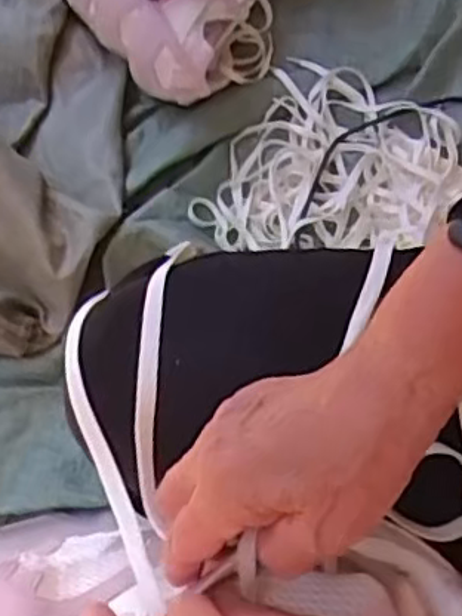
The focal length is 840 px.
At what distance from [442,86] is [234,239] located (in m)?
0.274

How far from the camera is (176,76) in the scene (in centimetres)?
82.2

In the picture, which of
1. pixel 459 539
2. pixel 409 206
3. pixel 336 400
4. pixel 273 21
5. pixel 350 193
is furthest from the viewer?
pixel 273 21

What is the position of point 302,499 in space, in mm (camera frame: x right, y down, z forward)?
(25, 65, 284)

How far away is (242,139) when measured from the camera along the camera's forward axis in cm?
88.8

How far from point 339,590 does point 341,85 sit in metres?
0.650

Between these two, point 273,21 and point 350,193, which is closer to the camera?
point 350,193

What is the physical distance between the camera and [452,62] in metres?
0.871

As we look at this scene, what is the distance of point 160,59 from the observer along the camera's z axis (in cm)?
82.8

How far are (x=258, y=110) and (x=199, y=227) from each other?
0.513 ft

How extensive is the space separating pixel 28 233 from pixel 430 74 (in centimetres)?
43.4

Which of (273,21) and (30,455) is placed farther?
(273,21)

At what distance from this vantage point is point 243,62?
92.1cm

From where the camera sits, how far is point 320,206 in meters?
0.831

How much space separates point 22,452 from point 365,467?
1.928 ft

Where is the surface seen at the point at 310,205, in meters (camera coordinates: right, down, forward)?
(0.080, -0.103, 0.835)

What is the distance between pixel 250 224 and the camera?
2.750 ft

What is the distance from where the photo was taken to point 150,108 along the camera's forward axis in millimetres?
901

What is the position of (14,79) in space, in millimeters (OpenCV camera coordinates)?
(-222, -236, 887)

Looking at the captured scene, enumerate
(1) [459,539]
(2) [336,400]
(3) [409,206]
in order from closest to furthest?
(2) [336,400] → (1) [459,539] → (3) [409,206]

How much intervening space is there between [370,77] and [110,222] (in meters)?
0.324

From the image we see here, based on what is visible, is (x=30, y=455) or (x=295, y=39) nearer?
(x=30, y=455)

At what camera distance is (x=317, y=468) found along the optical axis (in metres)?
0.283
